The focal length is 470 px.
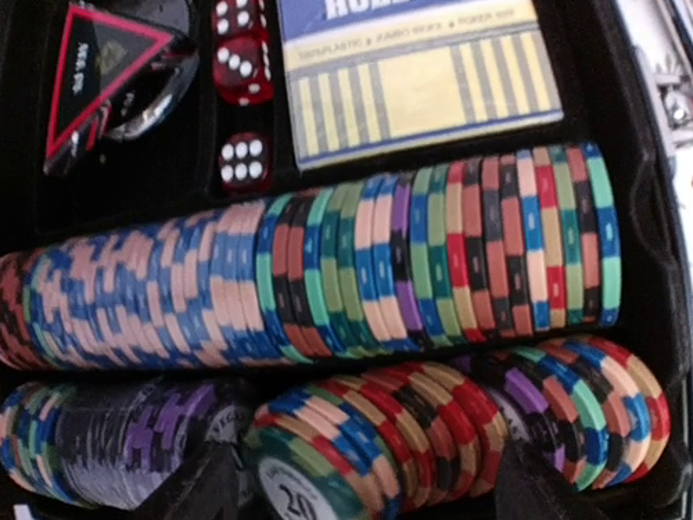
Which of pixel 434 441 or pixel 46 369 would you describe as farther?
pixel 46 369

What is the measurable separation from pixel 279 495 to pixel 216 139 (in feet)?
0.311

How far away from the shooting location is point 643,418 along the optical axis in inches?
3.15

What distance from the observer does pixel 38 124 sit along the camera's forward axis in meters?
0.141

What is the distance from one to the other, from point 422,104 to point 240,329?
0.213 ft

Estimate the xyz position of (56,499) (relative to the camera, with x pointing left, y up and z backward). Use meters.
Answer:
(0.097, -0.082, -0.125)

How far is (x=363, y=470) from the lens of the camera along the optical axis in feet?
0.290

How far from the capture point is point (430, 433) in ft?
0.305

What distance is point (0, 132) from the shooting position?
13.0cm

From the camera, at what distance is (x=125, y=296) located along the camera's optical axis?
10.1 centimetres

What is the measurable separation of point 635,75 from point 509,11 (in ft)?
0.114

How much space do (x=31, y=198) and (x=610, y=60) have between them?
0.177 metres

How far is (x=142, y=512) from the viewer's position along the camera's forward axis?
0.067m

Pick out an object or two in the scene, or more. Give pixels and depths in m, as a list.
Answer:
- green chip [315, 497]: 0.091 m
- blue-and-yellow card box [406, 27]: 0.106 m

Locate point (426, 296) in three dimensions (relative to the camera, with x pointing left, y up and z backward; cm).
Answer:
(-1.5, -0.7, -8.6)

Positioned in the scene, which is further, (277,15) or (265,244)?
(277,15)

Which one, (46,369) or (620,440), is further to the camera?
(46,369)

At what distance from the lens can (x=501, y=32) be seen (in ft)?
0.328
